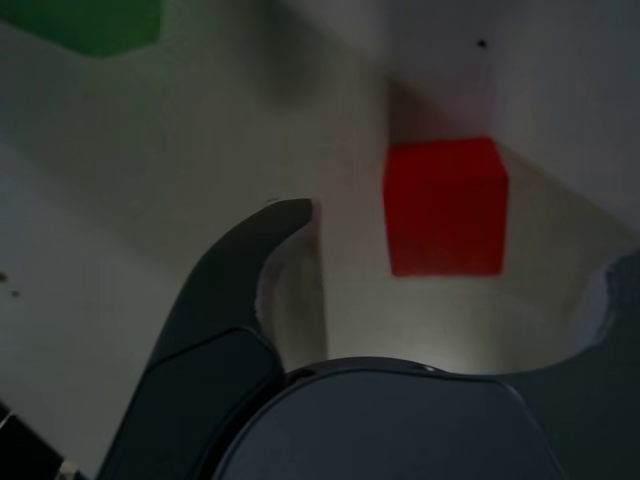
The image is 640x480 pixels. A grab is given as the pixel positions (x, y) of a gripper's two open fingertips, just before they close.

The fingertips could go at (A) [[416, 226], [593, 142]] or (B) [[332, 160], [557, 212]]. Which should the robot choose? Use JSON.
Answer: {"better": "B", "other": "finger_hits_object"}

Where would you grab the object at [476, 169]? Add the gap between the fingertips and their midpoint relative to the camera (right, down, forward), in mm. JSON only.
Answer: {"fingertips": [[363, 199], [529, 190]], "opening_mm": 60, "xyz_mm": [47, -17, 148]}

